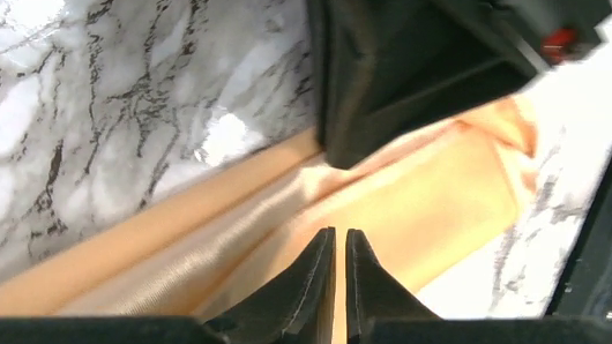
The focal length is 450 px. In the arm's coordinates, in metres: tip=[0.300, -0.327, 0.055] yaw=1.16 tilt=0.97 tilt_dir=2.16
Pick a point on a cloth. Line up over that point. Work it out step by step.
Cloth: at (449, 185)
Going straight down, the gripper lands at: (302, 227)
Offset right in the image ≈ 0.080 m
Offset up in the image ≈ 0.010 m
Image right, in the arm's axes = (cos(yaw), sin(yaw)) = (cos(1.16), sin(1.16)) = (0.399, 0.917)
Image up, in the arm's axes = (-sin(yaw), cos(yaw)) = (-0.917, 0.399)
Move = offset right × image right + offset up × image up = 0.080 × (0.399, 0.917) + 0.010 × (-0.917, 0.399) = (0.023, 0.077) m
New position = tip + move = (0.300, -0.327) + (0.023, 0.077) = (0.323, -0.250) m
Length of the move = √(0.023² + 0.077²) = 0.080 m
Lined up already (within 0.02 m)? 0.080 ≥ 0.02, so no
